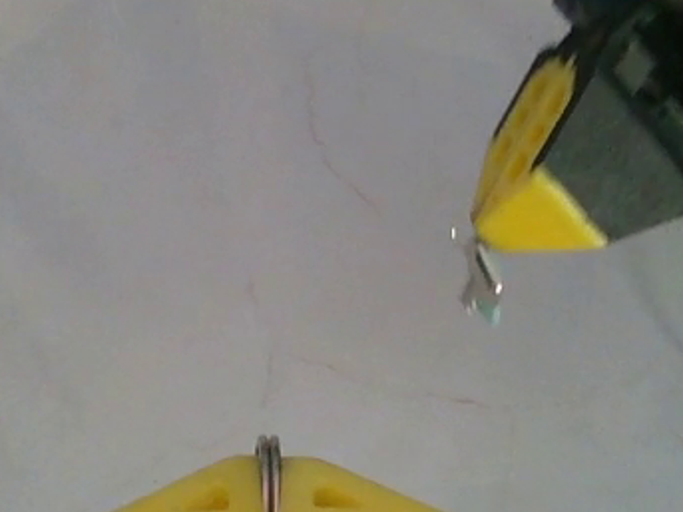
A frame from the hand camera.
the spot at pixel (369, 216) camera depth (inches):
20.5
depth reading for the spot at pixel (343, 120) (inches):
23.0
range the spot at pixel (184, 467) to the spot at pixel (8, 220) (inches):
9.1
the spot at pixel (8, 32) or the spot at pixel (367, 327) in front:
spot at pixel (367, 327)
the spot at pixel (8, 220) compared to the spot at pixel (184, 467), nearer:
spot at pixel (184, 467)
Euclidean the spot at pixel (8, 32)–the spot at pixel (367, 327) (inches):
18.0
